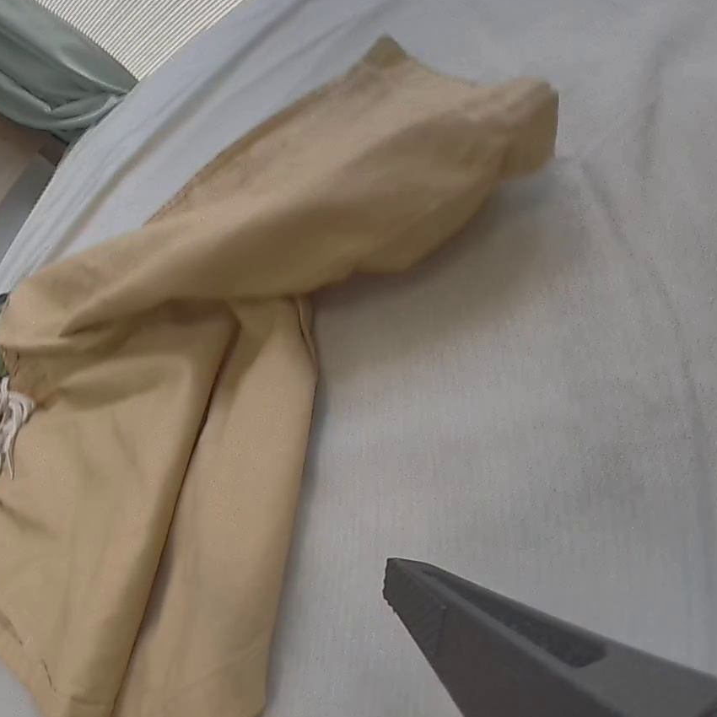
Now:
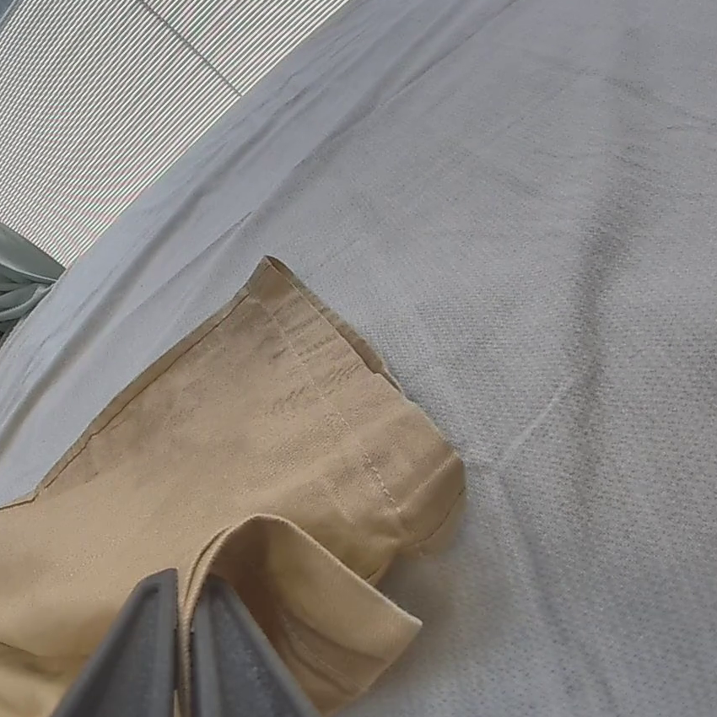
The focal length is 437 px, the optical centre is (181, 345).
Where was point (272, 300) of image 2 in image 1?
[386, 68]
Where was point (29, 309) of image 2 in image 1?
[102, 116]
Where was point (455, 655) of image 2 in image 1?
[547, 271]
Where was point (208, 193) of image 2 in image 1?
out of view
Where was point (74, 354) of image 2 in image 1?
[164, 137]
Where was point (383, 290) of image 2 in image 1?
[492, 58]
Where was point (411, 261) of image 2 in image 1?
[517, 41]
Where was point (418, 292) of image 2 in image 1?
[522, 59]
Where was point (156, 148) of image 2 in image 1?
out of view
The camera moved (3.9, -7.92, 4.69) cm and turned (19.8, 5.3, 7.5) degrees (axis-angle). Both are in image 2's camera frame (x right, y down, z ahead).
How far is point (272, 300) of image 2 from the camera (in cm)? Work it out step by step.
In image 1: (386, 68)
Lens distortion: too large to triangulate
Depth by eye ~ 26.3 cm
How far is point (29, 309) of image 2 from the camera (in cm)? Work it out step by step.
In image 1: (102, 116)
Lens distortion: too large to triangulate
Depth by eye ~ 126.8 cm
